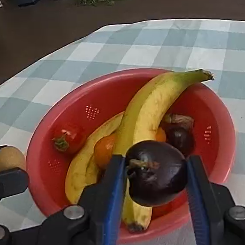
Judging by the image, how wide do you think the dark purple fruit seen at column 156, row 173 is?
=> 1.0 in
distance from camera to the dark purple fruit seen at column 156, row 173?
=> 4.2 in
